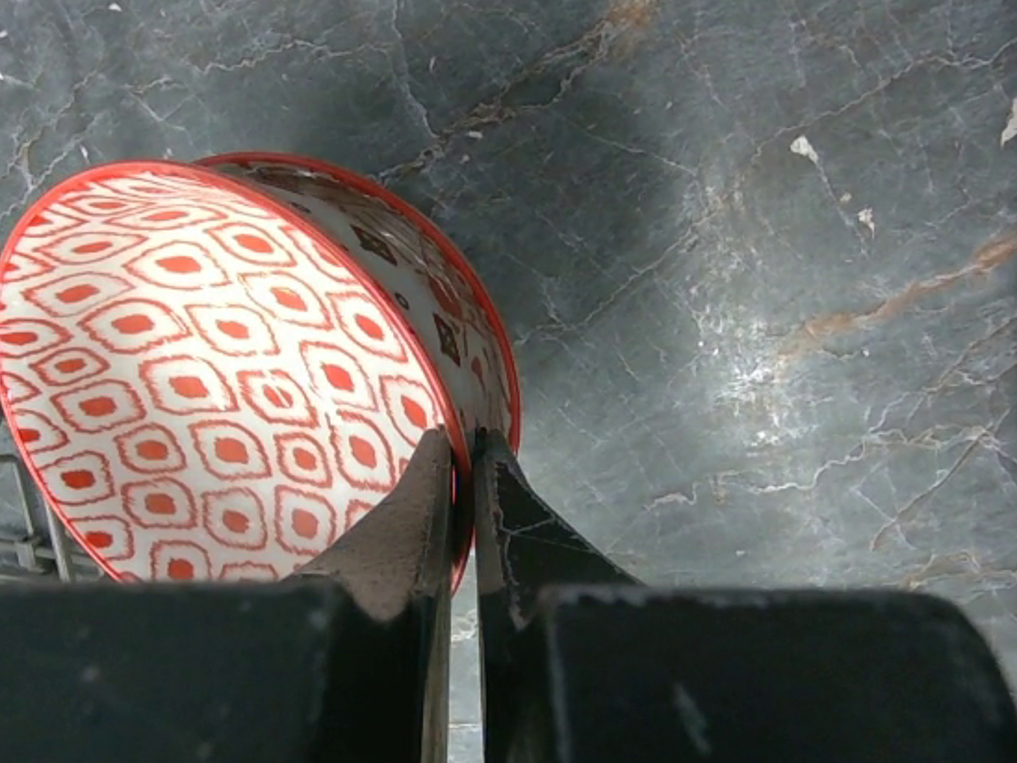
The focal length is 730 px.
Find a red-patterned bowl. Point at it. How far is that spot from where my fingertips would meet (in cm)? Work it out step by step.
Where the fingertips would meet: pixel (466, 455), depth: about 14.9 cm
Red-patterned bowl: pixel (234, 338), depth: about 18.3 cm
Ahead = object depth - fingertip depth = 18.3 - 14.9 = 3.4 cm
Right of the fingertips: about -5.9 cm
Down from the fingertips: about -2.6 cm
Total distance = sqrt(ahead^2 + right^2 + down^2) = sqrt(3.4^2 + (-5.9)^2 + (-2.6)^2) = 7.3 cm
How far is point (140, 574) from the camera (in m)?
0.177
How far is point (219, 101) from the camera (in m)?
0.212
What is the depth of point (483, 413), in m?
0.146
